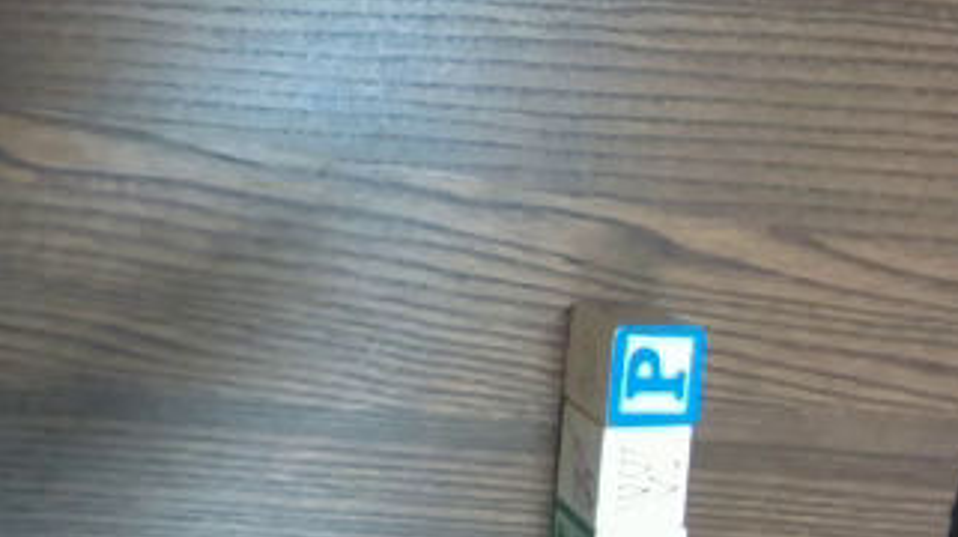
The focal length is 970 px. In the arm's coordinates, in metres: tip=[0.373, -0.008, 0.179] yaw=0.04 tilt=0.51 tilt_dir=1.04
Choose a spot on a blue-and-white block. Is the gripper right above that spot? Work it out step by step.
Blue-and-white block: at (637, 356)
Going straight down, the gripper lands at: (233, 244)
Gap right in the picture ≈ 0.111 m
Gap up in the picture ≈ -0.031 m
Picture right, in the arm's axes = (cos(yaw), sin(yaw)) = (cos(0.04), sin(0.04)) = (0.999, 0.040)
Picture up, in the arm's axes = (-sin(yaw), cos(yaw)) = (-0.040, 0.999)
Move = gap right × picture right + gap up × picture up = 0.111 × (0.999, 0.040) + (-0.031) × (-0.040, 0.999) = (0.112, -0.027) m
Goal = tip + move = (0.373, -0.008) + (0.112, -0.027) = (0.485, -0.035) m
Length of the move = √(0.112² + (-0.027)²) = 0.115 m
Lined up (within 0.02 m)? 0.115 ≥ 0.02, so no
